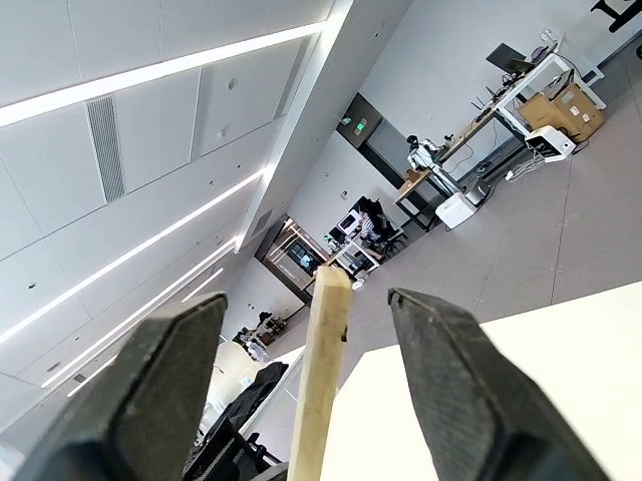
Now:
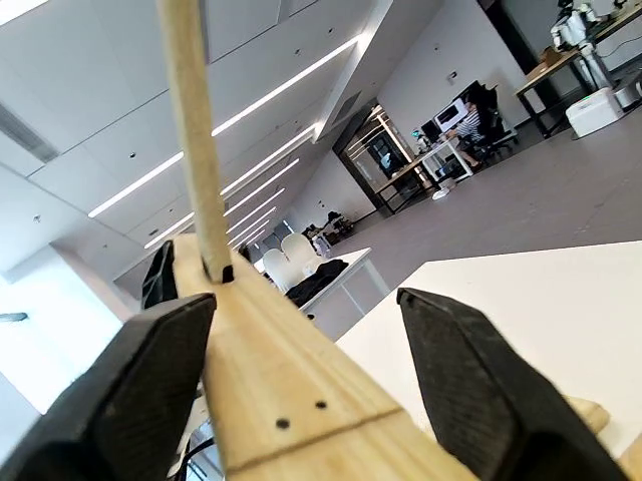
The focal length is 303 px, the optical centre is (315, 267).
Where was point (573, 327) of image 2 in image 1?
hidden
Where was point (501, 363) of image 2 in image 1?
on the gripper
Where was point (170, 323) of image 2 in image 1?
on the gripper
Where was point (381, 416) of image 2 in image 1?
out of view
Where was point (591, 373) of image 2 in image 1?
hidden
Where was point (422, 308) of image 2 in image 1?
on the gripper
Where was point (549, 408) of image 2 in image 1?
on the gripper
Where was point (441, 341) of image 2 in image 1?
on the gripper
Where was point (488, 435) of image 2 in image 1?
on the gripper
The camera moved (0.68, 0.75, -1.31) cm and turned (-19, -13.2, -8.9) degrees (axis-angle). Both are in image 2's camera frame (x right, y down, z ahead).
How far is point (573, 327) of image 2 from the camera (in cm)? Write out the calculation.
Match in image 1: hidden, so can't triangulate
Estimated depth: about 35.1 cm
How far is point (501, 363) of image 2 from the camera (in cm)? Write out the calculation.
Match in image 1: it moves with the camera, so can't triangulate
Estimated depth: about 6.1 cm
